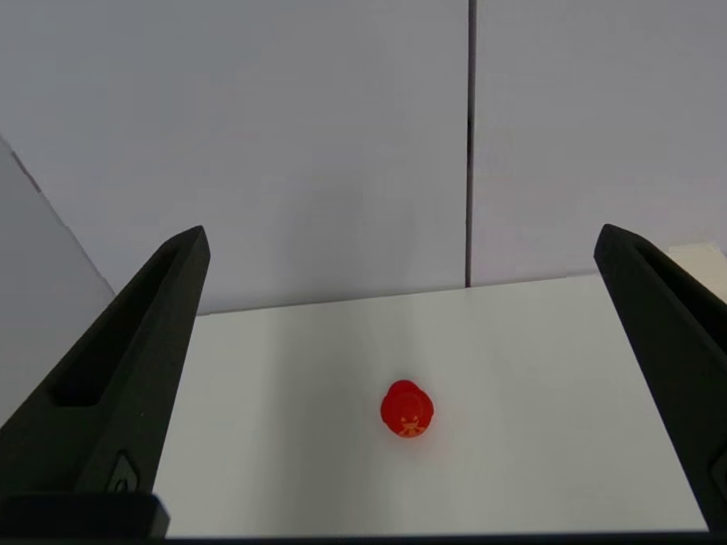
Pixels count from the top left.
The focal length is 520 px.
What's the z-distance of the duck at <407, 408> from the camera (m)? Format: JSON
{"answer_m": 0.442}
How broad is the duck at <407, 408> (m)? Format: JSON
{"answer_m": 0.047}
